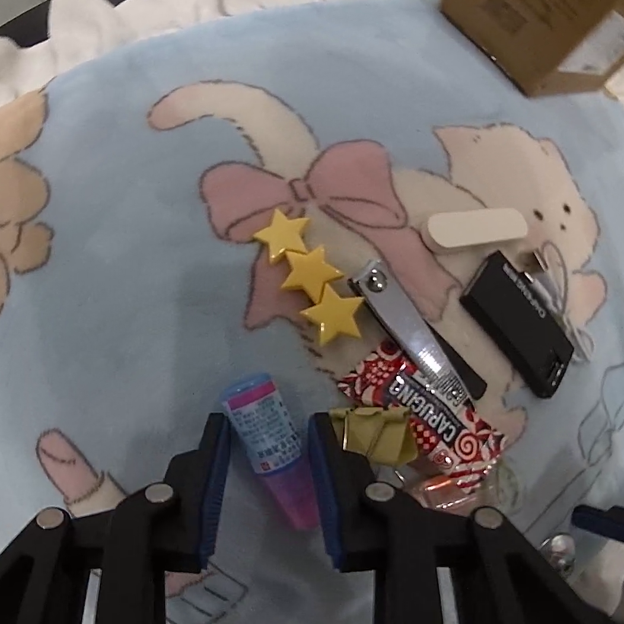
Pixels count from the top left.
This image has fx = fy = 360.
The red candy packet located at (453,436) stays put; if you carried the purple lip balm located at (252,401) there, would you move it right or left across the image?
right

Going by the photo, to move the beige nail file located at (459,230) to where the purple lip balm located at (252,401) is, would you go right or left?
left

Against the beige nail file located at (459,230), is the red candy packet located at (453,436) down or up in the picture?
down

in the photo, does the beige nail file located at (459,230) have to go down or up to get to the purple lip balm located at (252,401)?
down

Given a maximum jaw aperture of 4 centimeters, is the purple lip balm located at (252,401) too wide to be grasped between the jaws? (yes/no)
No.

